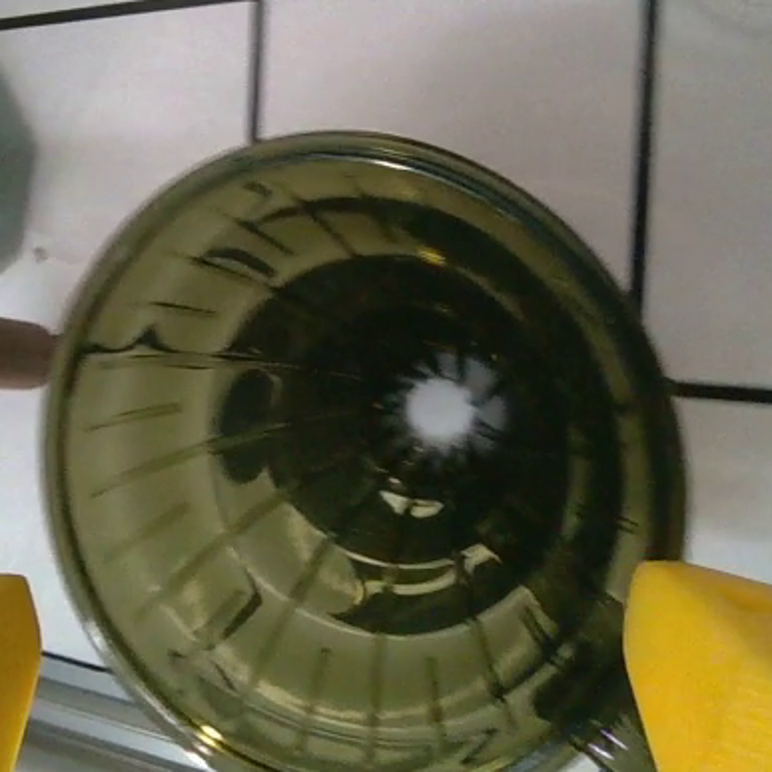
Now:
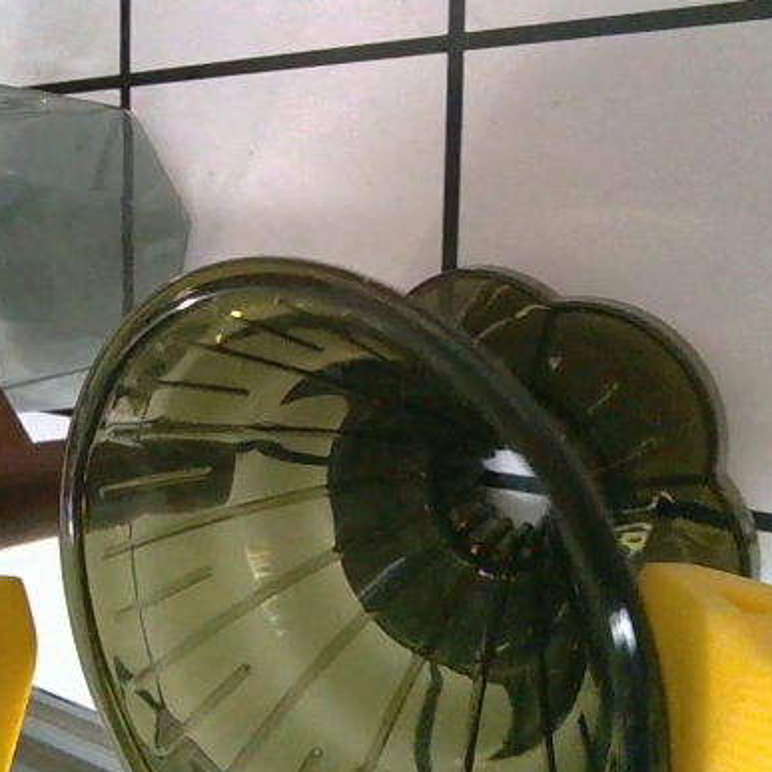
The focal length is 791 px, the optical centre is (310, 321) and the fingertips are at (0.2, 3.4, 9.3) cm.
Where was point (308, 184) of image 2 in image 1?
[137, 115]
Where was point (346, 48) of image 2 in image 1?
out of view
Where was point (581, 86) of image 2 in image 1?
[359, 31]
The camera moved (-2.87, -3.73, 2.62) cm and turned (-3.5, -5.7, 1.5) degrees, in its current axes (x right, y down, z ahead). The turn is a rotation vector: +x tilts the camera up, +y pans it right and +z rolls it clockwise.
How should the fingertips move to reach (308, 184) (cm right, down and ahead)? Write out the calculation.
Same point in image 1: (137, 115)
Lens distortion: small
Corrected for the turn = (137, 115) rotated by (3.5, 5.7, -1.5) degrees = (210, 70)
Disparity in y = 70 - 184 = -114 px
Pixels from centre = 70 - 321 = -251 px
Depth = (focal length * move down - pixels from centre * move ahead) / disparity = (791 * (-3.73) - (-251) * 2.62) / (-114) = (-2950.43 - (-657.62)) / (-114) = -2292.81 / (-114) = 20.1 cm
Right of the camera = (x - centre x) * depth / focal length = (308 - 310) * 20.1 / 791 = -0.1 cm
Down from the camera = (y - centre y) * depth / focal length = (184 - 321) * 20.1 / 791 = -3.5 cm
Offset = (right, down, depth) - fingertips = (-0.1, -3.5, 20.1) - (0.2, 3.4, 9.3) = (-0.3, -6.9, 10.8) cm
Is that point where the fingertips would close? no
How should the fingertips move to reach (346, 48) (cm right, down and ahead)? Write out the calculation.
Same point in image 1: out of view, so can't triangulate
Depth ≈ 19.3 cm
Right of the camera = (x - centre x) * depth / focal length = (346 - 310) * 19.3 / 791 = 0.9 cm
Down from the camera = (y - centre y) * depth / focal length = (48 - 321) * 19.3 / 791 = -6.7 cm
Offset = (right, down, depth) - fingertips = (0.9, -6.7, 19.3) - (0.2, 3.4, 9.3) = (0.7, -10.1, 10.0) cm
Is that point where the fingertips would close? no
